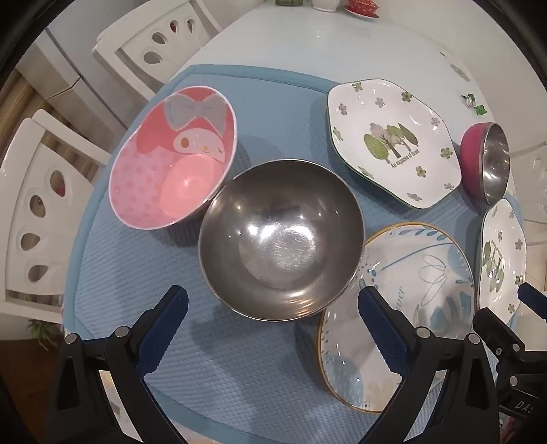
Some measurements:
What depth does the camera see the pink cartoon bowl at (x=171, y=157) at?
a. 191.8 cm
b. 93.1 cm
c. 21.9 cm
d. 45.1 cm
c
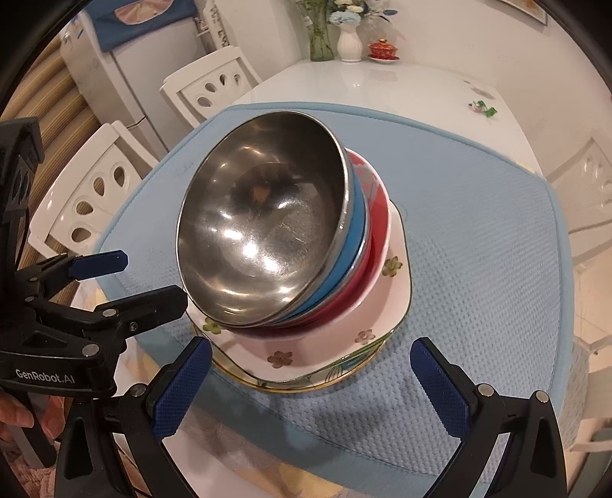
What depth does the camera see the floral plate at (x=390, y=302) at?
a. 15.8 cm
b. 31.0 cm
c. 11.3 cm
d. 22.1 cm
a
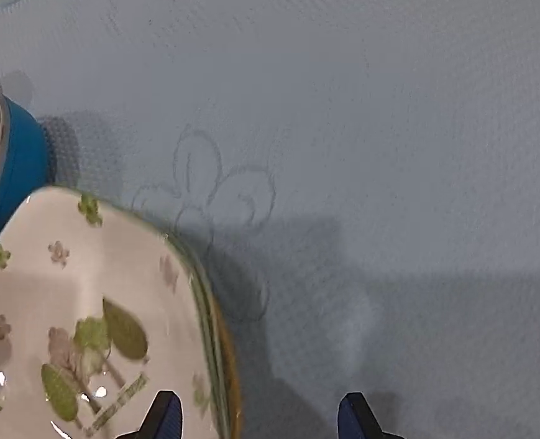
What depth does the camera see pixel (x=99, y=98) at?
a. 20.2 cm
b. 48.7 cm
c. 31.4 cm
a
